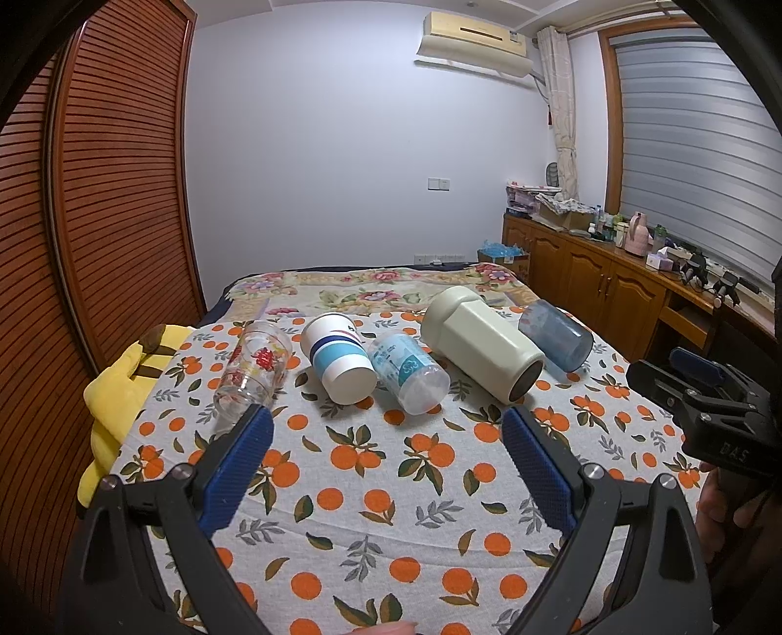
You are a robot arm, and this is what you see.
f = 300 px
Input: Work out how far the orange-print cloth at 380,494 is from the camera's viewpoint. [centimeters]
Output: 21.3
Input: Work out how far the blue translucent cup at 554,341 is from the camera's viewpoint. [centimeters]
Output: 35.0
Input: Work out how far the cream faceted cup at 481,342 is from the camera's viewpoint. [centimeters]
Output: 30.1
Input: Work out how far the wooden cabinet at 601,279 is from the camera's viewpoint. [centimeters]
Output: 133.6
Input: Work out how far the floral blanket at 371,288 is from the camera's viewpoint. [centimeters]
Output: 131.4
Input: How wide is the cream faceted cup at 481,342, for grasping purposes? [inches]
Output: 2.9
